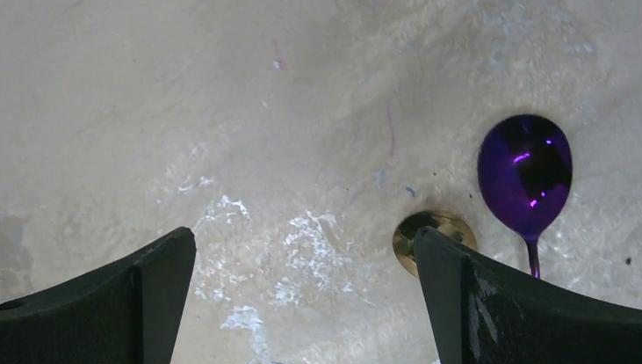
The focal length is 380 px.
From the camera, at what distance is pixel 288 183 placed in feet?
0.724

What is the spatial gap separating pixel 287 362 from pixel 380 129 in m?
0.161

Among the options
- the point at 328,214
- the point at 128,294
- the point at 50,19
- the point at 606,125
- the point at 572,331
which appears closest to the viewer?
the point at 572,331

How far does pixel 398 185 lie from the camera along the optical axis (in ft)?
0.666

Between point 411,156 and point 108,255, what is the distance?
22.6cm

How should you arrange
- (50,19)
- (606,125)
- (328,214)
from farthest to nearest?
1. (50,19)
2. (328,214)
3. (606,125)

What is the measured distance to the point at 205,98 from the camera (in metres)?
0.225

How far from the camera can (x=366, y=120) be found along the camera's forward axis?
20.1 centimetres

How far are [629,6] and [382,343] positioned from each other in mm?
200

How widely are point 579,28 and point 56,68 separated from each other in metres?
0.303

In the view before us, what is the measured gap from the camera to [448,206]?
19.8 cm

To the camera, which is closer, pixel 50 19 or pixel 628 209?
pixel 628 209

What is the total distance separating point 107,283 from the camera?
0.087m

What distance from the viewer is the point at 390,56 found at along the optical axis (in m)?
0.192

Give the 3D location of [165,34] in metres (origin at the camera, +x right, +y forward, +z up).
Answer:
(-0.092, 0.225, 0.087)

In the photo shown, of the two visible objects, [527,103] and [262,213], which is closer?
[527,103]

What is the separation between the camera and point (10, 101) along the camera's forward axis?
0.889 ft

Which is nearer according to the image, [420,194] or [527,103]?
[527,103]

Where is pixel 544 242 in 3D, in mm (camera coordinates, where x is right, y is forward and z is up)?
(109, 188, -30)

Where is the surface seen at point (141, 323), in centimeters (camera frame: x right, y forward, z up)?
(-4.8, 9.8, -3.8)

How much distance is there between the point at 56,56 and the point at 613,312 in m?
0.314

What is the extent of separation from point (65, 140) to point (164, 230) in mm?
98

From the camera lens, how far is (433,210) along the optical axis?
200 mm
